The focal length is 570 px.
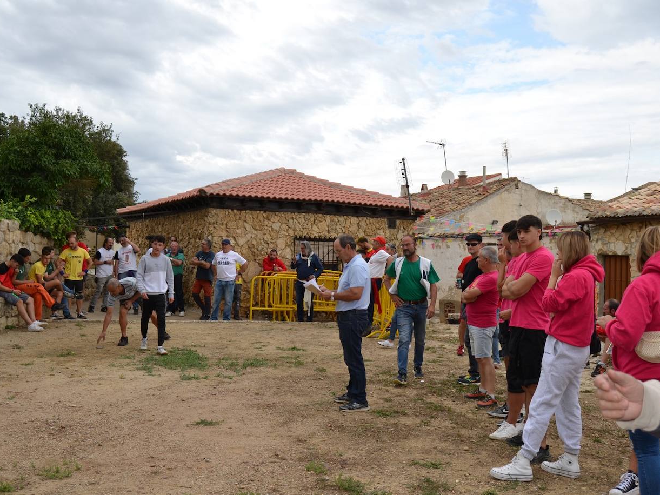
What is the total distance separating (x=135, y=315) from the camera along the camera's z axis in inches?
536

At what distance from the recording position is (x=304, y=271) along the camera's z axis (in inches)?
509

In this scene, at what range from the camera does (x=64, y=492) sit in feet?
12.2

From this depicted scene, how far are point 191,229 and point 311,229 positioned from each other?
138 inches

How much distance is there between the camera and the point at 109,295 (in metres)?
9.81

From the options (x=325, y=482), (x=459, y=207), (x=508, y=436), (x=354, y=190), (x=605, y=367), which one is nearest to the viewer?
(x=325, y=482)

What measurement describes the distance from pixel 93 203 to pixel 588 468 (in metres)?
31.7

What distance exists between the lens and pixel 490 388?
6.17 metres

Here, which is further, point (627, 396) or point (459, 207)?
point (459, 207)

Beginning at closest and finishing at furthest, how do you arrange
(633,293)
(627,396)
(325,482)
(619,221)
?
(627,396) < (633,293) < (325,482) < (619,221)

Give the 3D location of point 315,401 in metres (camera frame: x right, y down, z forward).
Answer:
(-0.16, 1.67, 6.22)

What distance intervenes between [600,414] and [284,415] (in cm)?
339

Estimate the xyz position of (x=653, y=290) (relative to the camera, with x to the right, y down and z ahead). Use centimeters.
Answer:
(181, 24, 319)

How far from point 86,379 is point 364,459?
4.04 meters

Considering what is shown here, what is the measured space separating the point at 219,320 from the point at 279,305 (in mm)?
1754

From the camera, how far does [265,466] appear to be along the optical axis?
427cm

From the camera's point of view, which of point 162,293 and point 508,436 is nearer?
point 508,436

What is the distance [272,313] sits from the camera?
48.8 ft

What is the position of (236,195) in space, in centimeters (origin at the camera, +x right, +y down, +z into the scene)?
(-252, -139, 1538)

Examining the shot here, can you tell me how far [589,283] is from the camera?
3.97 m

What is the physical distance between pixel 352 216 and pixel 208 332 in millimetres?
7359

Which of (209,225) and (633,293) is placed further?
(209,225)

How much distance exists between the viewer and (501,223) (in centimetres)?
2556
